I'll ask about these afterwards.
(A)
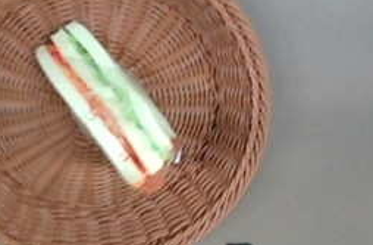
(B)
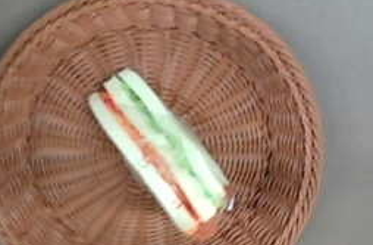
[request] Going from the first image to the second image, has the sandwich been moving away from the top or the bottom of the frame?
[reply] the top
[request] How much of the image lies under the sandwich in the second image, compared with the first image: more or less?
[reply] less
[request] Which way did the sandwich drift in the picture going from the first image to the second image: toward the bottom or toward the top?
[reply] toward the bottom
